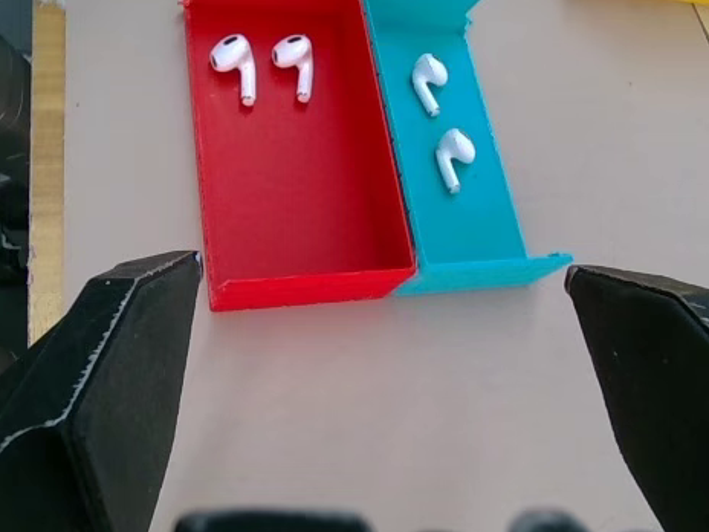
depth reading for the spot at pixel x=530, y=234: 30.9 centimeters
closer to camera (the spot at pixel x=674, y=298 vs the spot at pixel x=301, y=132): the spot at pixel x=674, y=298
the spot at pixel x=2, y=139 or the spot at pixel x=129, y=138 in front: the spot at pixel x=129, y=138
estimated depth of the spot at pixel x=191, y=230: 24.3 centimeters
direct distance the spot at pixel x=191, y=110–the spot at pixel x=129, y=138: 3.1 centimeters
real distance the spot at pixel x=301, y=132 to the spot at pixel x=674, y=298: 22.2 centimeters
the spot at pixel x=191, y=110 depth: 26.2 centimeters
